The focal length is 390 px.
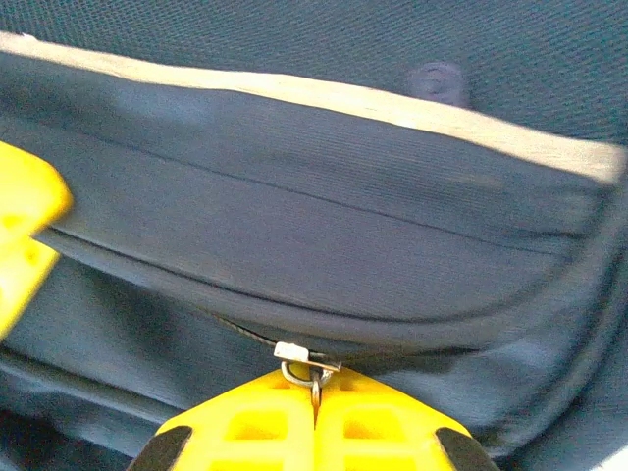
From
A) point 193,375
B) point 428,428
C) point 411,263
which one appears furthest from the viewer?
point 193,375

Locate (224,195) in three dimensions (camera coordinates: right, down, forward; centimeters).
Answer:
(-2.4, -1.2, 10.4)

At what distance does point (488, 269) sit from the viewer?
93mm

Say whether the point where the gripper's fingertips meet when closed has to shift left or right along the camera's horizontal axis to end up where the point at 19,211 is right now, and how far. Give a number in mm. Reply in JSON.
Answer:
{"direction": "left", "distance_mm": 63}

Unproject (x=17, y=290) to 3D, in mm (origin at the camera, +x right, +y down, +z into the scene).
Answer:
(-72, 13, 93)

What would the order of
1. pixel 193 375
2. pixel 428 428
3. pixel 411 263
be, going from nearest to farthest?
pixel 428 428 < pixel 411 263 < pixel 193 375

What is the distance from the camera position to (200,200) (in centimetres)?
10.5

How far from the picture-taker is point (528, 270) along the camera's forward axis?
93 millimetres

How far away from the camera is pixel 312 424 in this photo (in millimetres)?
66

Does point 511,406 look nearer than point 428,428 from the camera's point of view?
No

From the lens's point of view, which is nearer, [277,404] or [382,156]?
[277,404]

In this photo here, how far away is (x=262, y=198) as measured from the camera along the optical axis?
102 millimetres

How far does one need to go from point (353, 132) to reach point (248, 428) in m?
0.07

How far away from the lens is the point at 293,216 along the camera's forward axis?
0.10m

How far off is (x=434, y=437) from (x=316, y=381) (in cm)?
2.6

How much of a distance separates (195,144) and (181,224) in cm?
2.2

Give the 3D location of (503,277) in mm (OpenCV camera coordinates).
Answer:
(46, 9, 93)

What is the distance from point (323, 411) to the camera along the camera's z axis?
6.9 cm

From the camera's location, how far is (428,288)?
0.301ft

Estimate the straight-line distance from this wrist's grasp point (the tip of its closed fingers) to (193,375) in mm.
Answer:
43

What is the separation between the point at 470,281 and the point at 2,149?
4.46 inches

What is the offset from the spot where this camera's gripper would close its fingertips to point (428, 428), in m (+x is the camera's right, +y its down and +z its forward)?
(0.018, -0.005, -0.030)

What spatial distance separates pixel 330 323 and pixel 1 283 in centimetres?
7.6

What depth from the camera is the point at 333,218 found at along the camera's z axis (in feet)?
0.32
